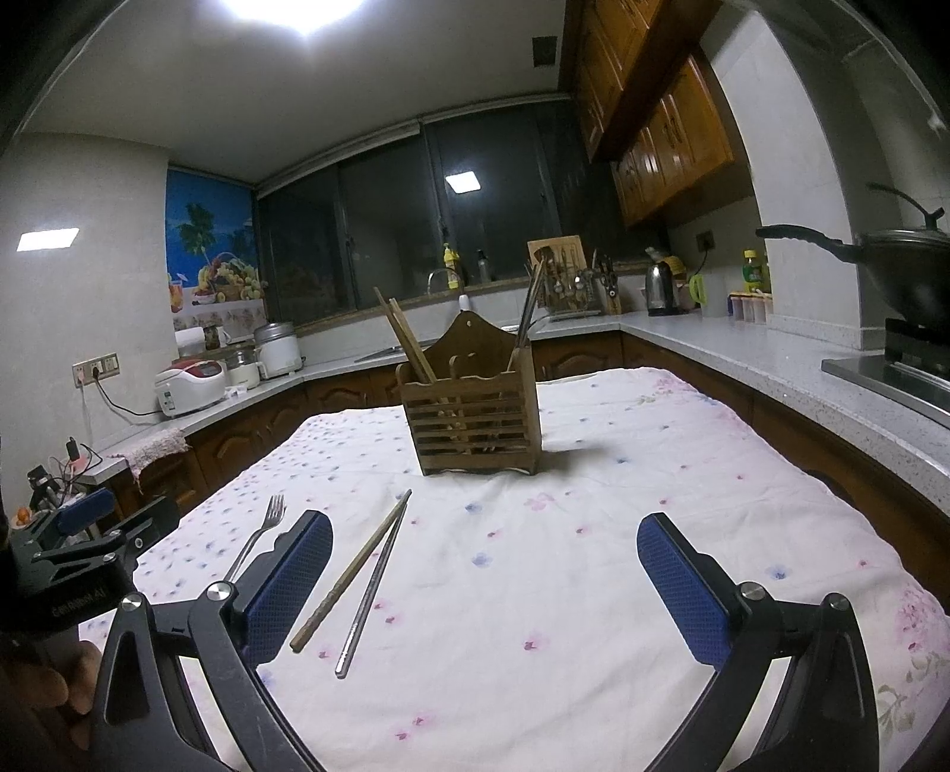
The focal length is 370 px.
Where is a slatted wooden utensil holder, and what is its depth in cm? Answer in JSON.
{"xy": [476, 419], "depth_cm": 40.2}
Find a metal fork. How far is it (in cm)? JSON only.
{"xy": [275, 510], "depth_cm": 39.4}
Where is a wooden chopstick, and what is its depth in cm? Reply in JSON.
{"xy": [371, 545], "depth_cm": 30.7}
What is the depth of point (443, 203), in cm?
194.2
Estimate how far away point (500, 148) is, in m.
1.804
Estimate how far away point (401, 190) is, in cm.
194.4
